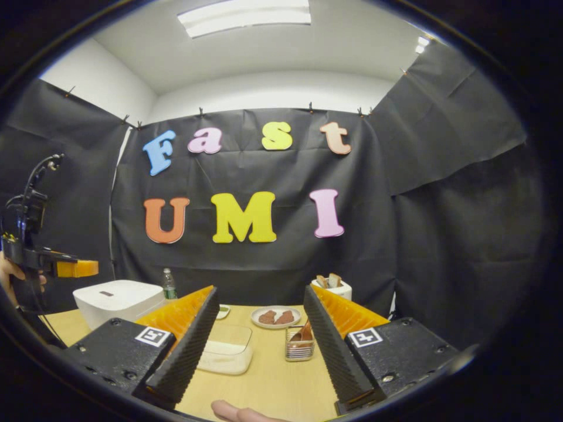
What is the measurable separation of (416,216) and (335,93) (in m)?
1.60

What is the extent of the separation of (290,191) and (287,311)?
0.72 metres

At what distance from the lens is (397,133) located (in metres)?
0.92

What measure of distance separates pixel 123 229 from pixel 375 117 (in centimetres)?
192.0

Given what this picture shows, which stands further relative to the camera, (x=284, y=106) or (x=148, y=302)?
(x=284, y=106)

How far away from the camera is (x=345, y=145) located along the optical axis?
1.17 m

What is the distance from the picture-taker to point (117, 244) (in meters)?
0.78

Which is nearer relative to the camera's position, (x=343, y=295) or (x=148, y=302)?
(x=148, y=302)

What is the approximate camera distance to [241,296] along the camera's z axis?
93.1 centimetres

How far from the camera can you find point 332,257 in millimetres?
1004

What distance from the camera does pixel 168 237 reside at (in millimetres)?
949

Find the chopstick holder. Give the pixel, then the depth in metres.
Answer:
(298, 347), 0.382 metres

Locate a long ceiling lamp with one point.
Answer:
[243, 14]

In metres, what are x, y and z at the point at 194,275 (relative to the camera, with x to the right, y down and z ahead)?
(-0.477, 0.415, 0.913)

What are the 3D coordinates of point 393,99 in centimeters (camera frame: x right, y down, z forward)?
(77.0, -83.0, 86.1)

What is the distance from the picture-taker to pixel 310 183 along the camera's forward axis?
1.09 meters

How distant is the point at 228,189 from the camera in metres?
1.05

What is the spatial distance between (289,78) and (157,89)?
175.3 centimetres

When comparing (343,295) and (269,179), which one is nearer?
(343,295)
